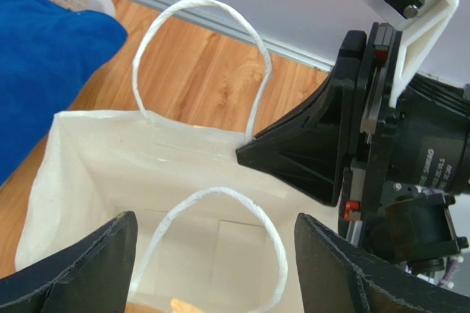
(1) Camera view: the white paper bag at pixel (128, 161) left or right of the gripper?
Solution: For the white paper bag, it's left.
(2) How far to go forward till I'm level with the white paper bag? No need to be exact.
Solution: 121 millimeters or so.
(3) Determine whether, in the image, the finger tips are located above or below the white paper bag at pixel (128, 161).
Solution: In the image, the finger tips are below the white paper bag at pixel (128, 161).
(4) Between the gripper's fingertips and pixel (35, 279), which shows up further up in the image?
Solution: The gripper's fingertips are further up in the image.
